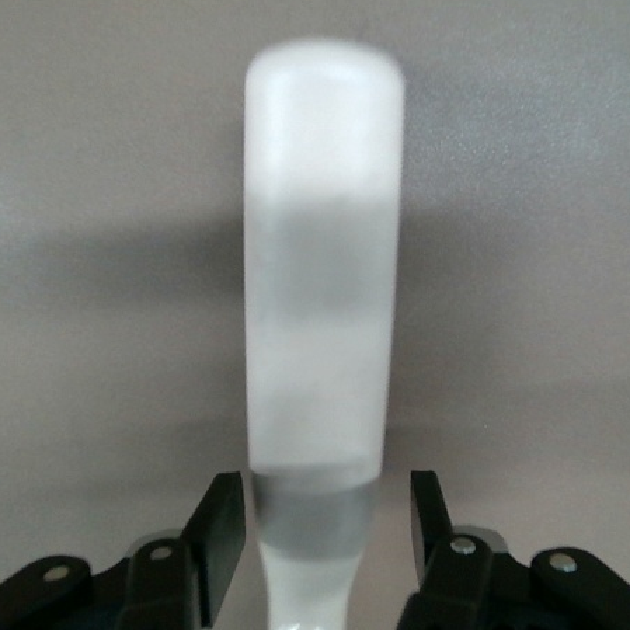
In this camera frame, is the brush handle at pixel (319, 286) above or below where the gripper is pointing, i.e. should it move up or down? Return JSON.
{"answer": "up"}
